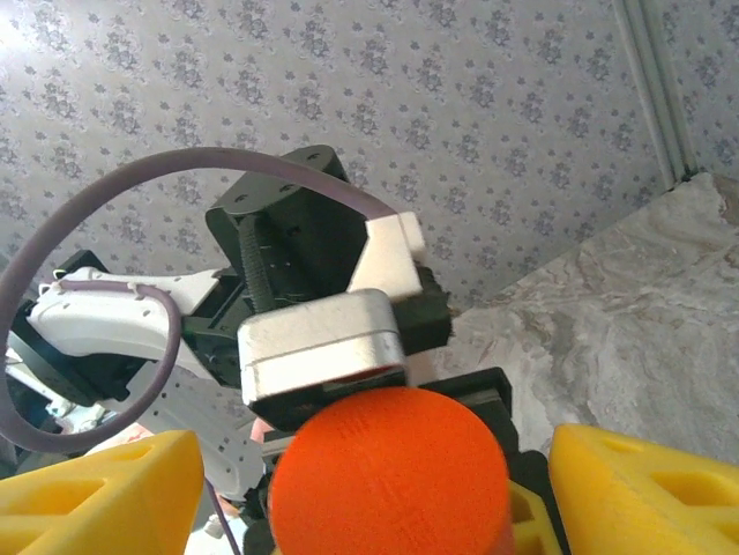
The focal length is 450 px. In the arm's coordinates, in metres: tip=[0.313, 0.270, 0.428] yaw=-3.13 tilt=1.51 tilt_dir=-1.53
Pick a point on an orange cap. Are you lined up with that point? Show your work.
Orange cap: pixel (396, 471)
Where the gripper would land if lowered vertically: (378, 451)
Gap right in the picture ≈ 0.002 m
Gap up in the picture ≈ -0.004 m
Picture right, in the arm's axes = (cos(yaw), sin(yaw)) = (cos(-3.13), sin(-3.13)) = (-1.000, -0.012)
Picture up, in the arm's axes = (-sin(yaw), cos(yaw)) = (0.012, -1.000)
Move = gap right · picture right + gap up · picture up = 0.002 · (-1.000, -0.012) + (-0.004) · (0.012, -1.000) = (-0.002, 0.004) m
Goal = tip + move = (0.313, 0.270) + (-0.002, 0.004) = (0.311, 0.274) m
Length of the move = √((-0.002)² + 0.004²) = 0.004 m
Lined up (within 0.02 m)? 0.004 < 0.02, so yes
